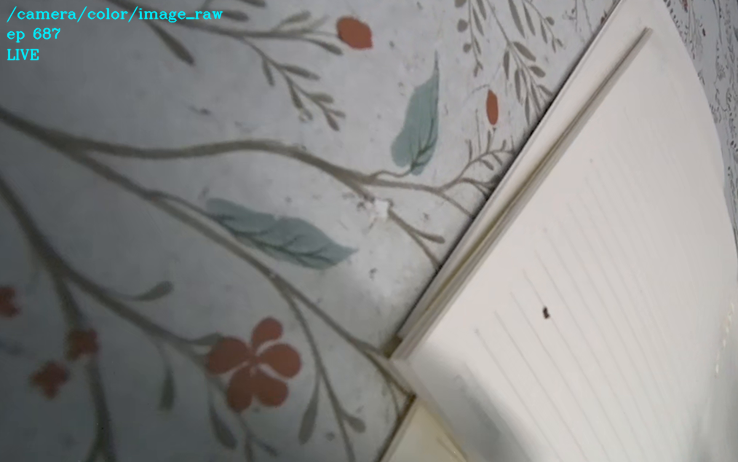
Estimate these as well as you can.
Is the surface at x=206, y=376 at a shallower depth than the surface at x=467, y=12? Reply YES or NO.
YES
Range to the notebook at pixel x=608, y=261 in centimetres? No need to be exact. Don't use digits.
Sixteen centimetres
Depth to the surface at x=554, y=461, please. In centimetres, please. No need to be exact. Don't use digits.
Twelve centimetres
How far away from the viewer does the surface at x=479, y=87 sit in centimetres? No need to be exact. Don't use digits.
Fourteen centimetres
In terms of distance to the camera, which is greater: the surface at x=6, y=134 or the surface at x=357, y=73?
The surface at x=357, y=73
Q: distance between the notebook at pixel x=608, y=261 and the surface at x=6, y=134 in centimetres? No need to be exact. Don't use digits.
Fifteen centimetres
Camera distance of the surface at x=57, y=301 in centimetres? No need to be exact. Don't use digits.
Seven centimetres
